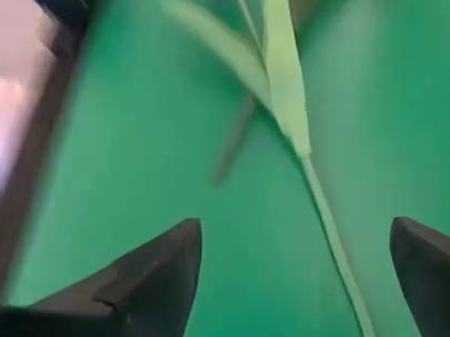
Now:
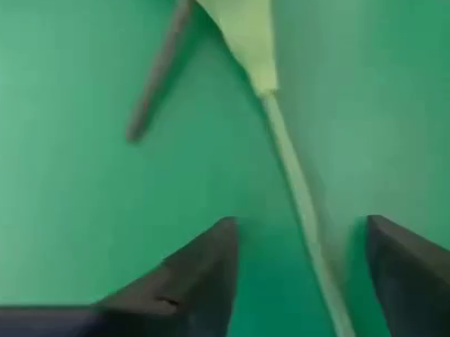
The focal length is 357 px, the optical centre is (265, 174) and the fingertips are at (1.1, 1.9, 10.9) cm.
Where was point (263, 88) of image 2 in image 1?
[302, 152]
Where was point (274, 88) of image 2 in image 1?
[309, 152]
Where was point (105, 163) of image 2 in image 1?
[197, 202]
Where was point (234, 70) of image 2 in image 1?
[280, 141]
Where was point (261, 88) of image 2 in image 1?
[302, 155]
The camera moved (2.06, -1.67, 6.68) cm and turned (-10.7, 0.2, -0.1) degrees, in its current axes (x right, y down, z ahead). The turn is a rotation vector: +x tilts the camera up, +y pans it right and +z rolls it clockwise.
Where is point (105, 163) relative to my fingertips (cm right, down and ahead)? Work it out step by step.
In image 1: (197, 202)
Lens distortion: small
Without the rotation = (197, 202) rotated by (10.7, -0.2, 0.1) degrees = (196, 135)
Shift in x = 196 - 105 = 91 px
Pixels from centre = 196 - 265 = -69 px
Depth = (focal length * move right - pixels from centre * move ahead) / shift = (357 * 2.06 - (-69) * 6.68) / 91 = (735.42 - (-460.92)) / 91 = 1196.34 / 91 = 13.1 cm
Right of the camera = (x - centre x) * depth / focal length = (105 - 265) * 13.1 / 357 = -5.9 cm
Down from the camera = (y - centre y) * depth / focal length = (163 - 174) * 13.1 / 357 = -0.4 cm
From the fingertips = (right, down, depth) - fingertips = (-5.9, -0.4, 13.1) - (1.1, 1.9, 10.9) = (-7.0, -2.3, 2.2) cm
Would the fingertips close on that exact spot? no
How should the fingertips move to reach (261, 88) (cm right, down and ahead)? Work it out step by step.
In image 1: (302, 155)
Lens distortion: small
Without the rotation = (302, 155) rotated by (10.7, -0.2, 0.1) degrees = (302, 87)
Shift in x = 302 - 261 = 41 px
Pixels from centre = 302 - 265 = 37 px
Depth = (focal length * move right - pixels from centre * move ahead) / shift = (357 * 2.06 - 37 * 6.68) / 41 = (735.42 - 247.16) / 41 = 488.26 / 41 = 11.9 cm
Right of the camera = (x - centre x) * depth / focal length = (261 - 265) * 11.9 / 357 = -0.1 cm
Down from the camera = (y - centre y) * depth / focal length = (88 - 174) * 11.9 / 357 = -2.9 cm
From the fingertips = (right, down, depth) - fingertips = (-0.1, -2.9, 11.9) - (1.1, 1.9, 10.9) = (-1.2, -4.8, 1.0) cm
Would the fingertips close on that exact spot? no
